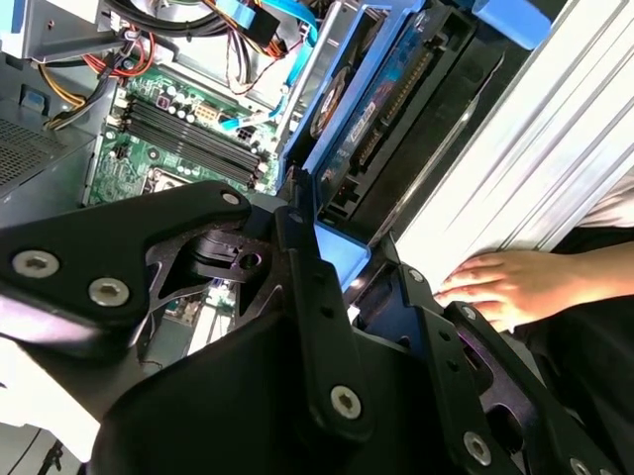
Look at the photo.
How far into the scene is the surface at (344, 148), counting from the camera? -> roughly 5.3 in
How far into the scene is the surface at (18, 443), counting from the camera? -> roughly 52.7 in
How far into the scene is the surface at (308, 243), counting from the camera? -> roughly 4.1 in
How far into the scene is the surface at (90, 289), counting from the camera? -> roughly 2.5 in
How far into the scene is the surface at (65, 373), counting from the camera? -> roughly 2.4 in
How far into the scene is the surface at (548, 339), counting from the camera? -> roughly 33.5 in
